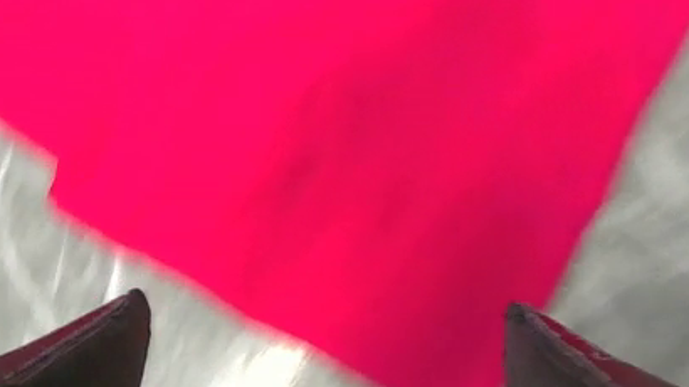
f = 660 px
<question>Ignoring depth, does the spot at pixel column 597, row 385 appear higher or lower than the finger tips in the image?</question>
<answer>Lower</answer>
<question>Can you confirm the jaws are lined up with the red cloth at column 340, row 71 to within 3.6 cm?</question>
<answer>No</answer>
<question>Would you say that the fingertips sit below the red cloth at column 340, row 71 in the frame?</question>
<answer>Yes</answer>
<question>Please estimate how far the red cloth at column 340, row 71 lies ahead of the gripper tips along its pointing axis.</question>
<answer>Approx. 17.6 cm</answer>
